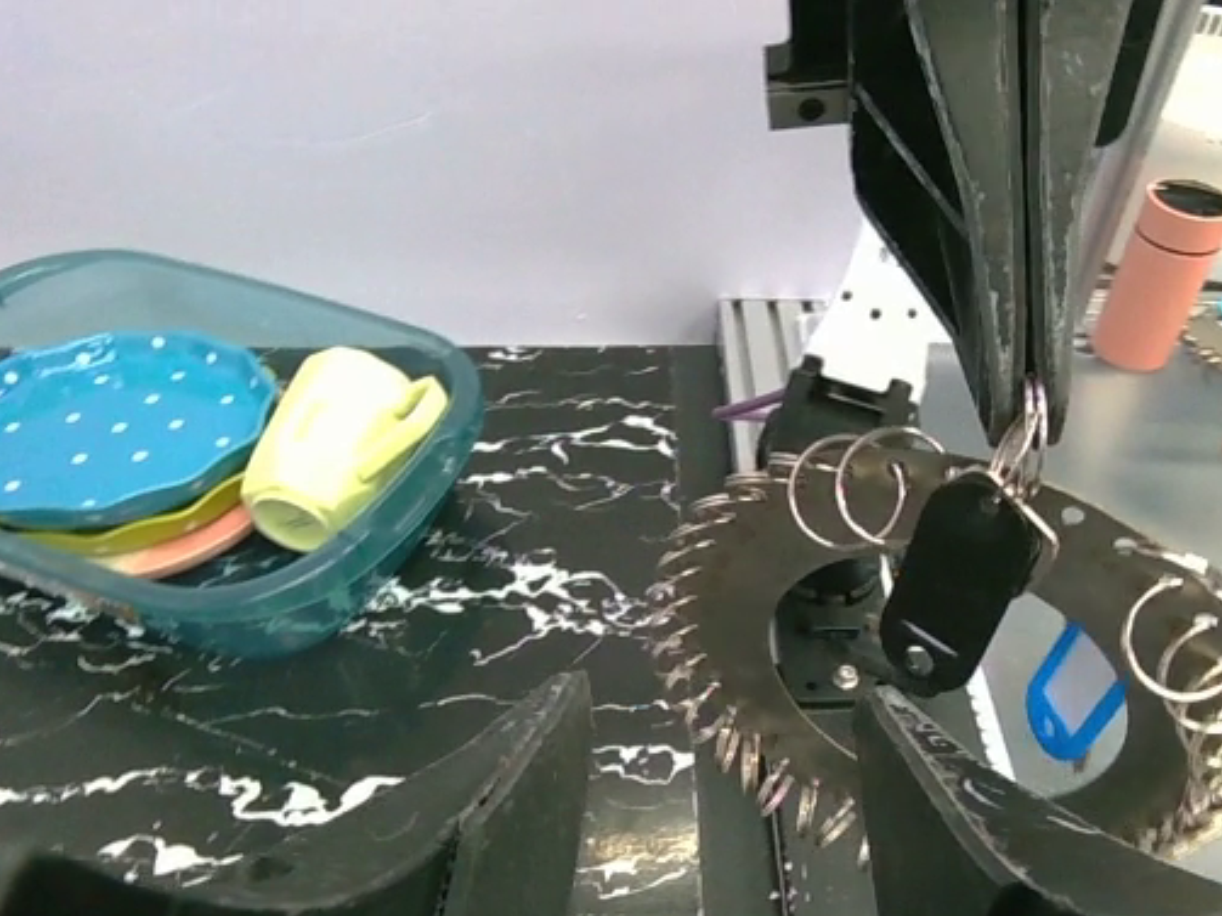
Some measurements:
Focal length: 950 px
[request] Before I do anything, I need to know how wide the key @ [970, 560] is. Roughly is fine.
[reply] 2 cm
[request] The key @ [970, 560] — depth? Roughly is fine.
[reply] 18 cm
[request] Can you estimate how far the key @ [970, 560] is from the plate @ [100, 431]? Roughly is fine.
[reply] 61 cm
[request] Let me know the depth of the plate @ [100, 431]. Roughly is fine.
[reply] 59 cm
